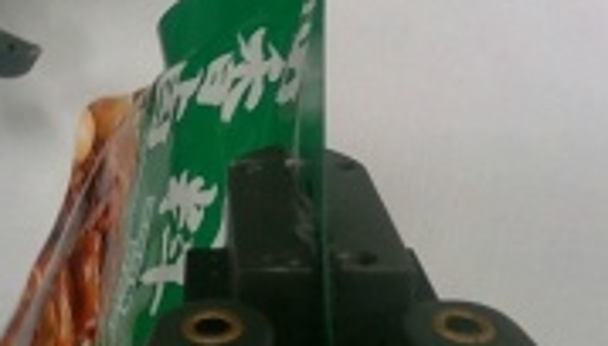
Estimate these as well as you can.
- Depth-wise, point column 412, row 327 or point column 378, row 11: which comes first?
- point column 412, row 327
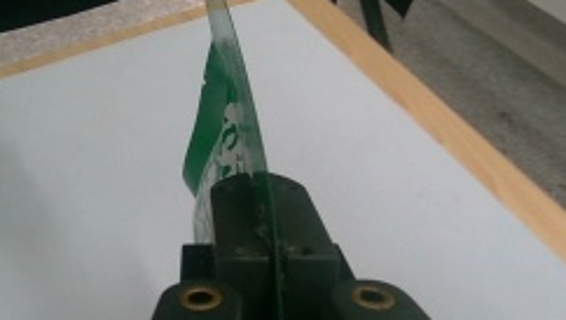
- Depth-wise, point column 351, row 50 or point column 443, row 87: which comes first?
- point column 351, row 50
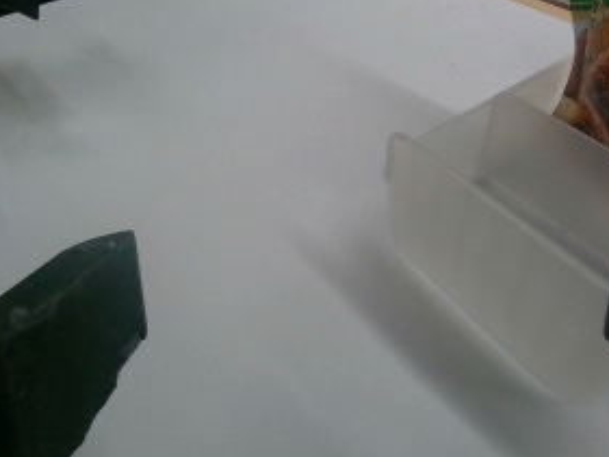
- Depth-wise, point column 523, row 122 or point column 228, row 74: which comes first?
- point column 523, row 122
